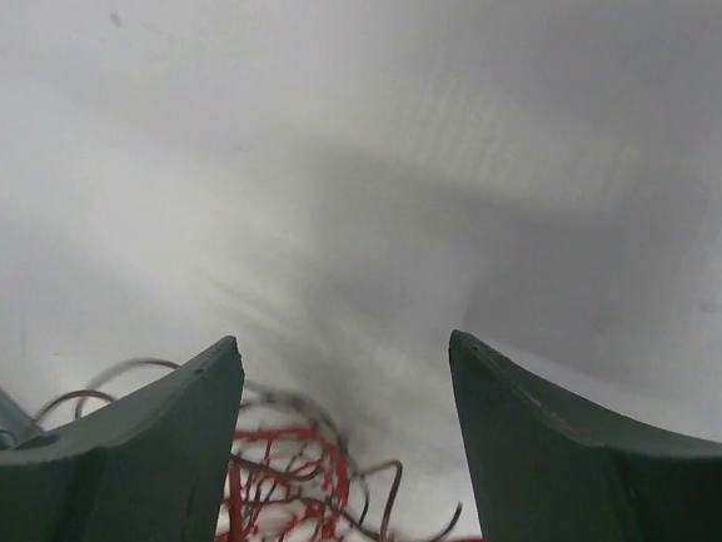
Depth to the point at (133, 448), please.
72 mm
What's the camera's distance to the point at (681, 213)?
123 mm
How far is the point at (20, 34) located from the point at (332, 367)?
241 mm
